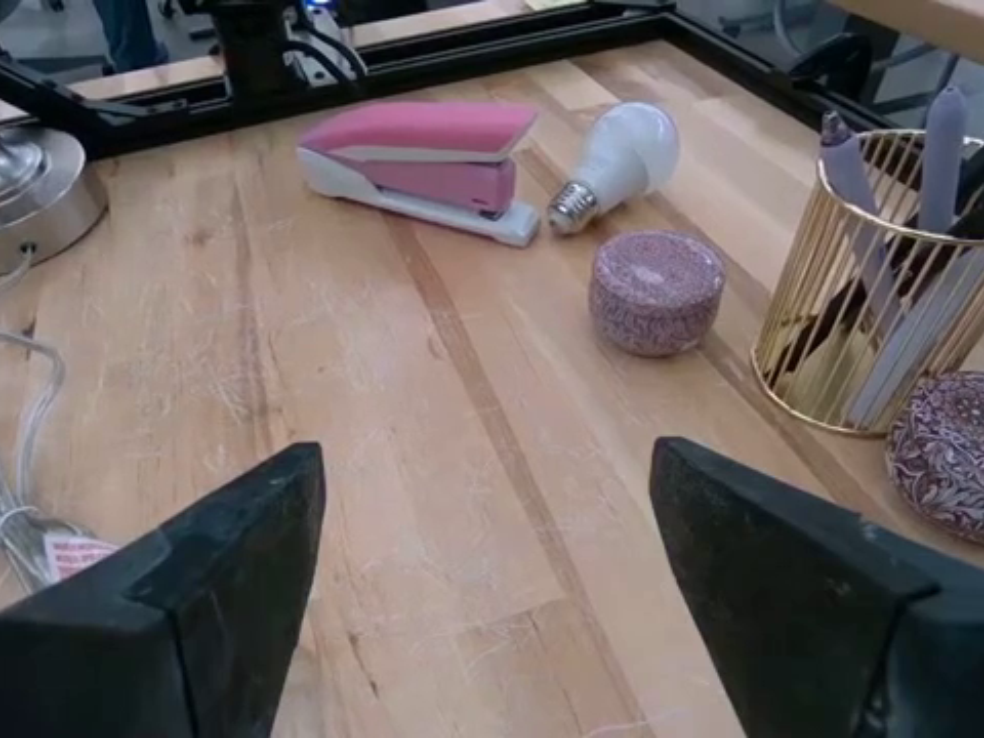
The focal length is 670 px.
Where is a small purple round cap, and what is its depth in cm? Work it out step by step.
Position in the image: (659, 292)
Edges: (590, 285), (718, 303)
Apparent size = sqrt((718 - 590)^2 + (303 - 285)^2) = 129 px
Physical size ≈ 5.8 cm
Depth = focal length * physical size / apparent size = 670 * 5.8 / 129 = 30.1 cm
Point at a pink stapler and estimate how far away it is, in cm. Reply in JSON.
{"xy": [421, 158], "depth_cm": 38.9}
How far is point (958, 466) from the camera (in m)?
0.23
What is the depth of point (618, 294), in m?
0.31
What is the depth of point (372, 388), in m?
0.33
